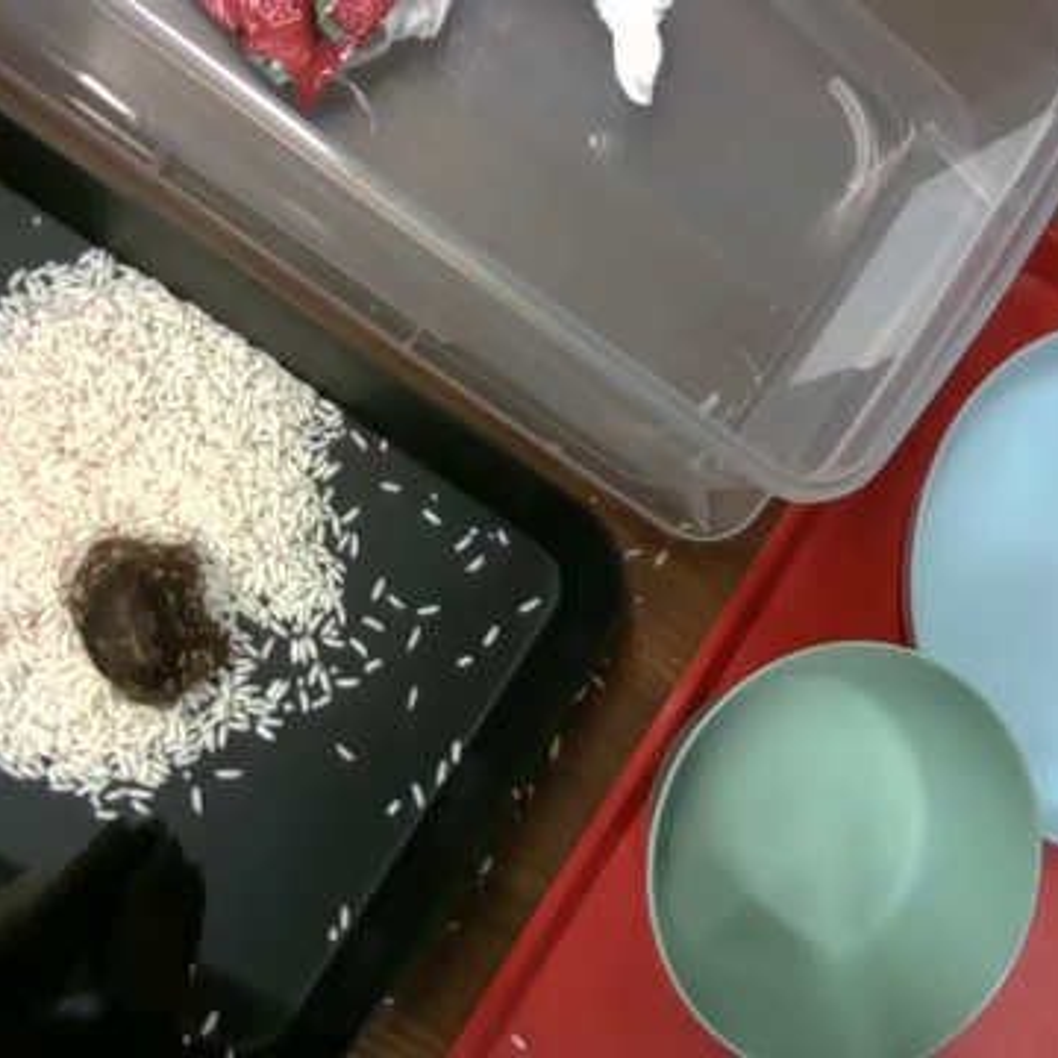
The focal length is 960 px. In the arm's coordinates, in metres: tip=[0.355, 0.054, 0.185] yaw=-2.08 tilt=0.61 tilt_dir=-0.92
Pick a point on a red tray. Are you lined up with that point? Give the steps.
Red tray: at (583, 997)
Spot straight below the gripper: (475, 704)
Offset right in the picture: about 0.033 m
Offset up in the picture: about -0.088 m
Picture right, in the arm's axes = (cos(yaw), sin(yaw)) = (cos(-2.08), sin(-2.08)) = (-0.487, -0.873)
Picture up, in the arm's axes = (-sin(yaw), cos(yaw)) = (0.873, -0.487)
Move = offset right * picture right + offset up * picture up = 0.033 * (-0.487, -0.873) + (-0.088) * (0.873, -0.487) = (-0.093, 0.014) m
New position = tip + move = (0.355, 0.054) + (-0.093, 0.014) = (0.262, 0.068) m
Length of the move = sqrt((-0.093)^2 + 0.014^2) = 0.094 m
Lined up (within 0.02 m)? 0.094 >= 0.02, so no
